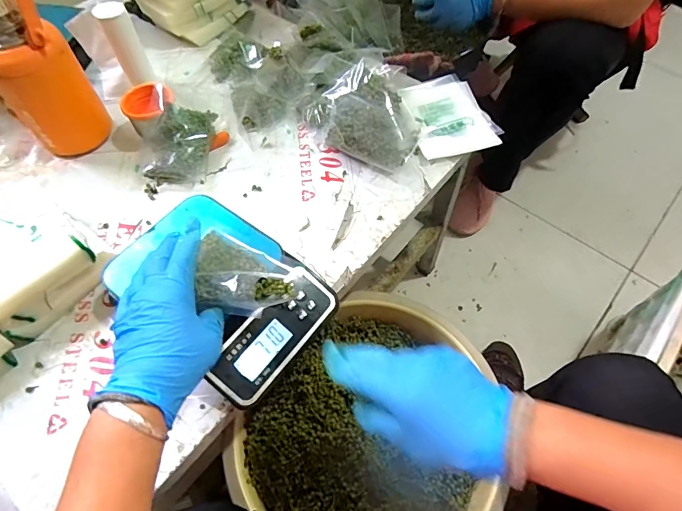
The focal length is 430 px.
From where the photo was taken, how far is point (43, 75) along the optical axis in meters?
0.520

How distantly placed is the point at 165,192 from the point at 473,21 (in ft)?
2.074

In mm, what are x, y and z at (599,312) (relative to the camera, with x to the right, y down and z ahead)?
(575, 128, 950)

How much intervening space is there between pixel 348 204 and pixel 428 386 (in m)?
0.296

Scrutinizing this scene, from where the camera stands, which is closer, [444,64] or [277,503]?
[277,503]

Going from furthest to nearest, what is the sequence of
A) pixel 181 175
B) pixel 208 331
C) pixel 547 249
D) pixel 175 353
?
pixel 547 249 → pixel 181 175 → pixel 208 331 → pixel 175 353

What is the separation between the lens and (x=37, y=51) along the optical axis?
495 mm

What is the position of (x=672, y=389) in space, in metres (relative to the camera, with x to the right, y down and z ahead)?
(0.317, 0.128, 0.408)

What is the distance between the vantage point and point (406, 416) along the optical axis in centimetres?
31.2

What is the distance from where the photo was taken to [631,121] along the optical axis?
48.57 inches

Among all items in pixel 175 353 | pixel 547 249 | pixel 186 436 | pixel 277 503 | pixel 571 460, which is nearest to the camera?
pixel 571 460

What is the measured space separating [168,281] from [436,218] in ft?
1.827

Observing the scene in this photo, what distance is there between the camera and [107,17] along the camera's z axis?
1.879 feet

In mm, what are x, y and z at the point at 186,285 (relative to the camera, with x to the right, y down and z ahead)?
(-129, 25, 356)

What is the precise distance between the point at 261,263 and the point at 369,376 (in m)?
0.168

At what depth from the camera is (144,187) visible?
0.569 m

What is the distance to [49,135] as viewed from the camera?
56.8cm

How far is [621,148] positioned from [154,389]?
1.362 m

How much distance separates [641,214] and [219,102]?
1.091 metres

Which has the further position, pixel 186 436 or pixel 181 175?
pixel 181 175

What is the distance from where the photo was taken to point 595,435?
0.930 feet

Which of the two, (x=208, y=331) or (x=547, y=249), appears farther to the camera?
(x=547, y=249)

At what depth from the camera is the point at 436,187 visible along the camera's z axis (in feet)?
1.866
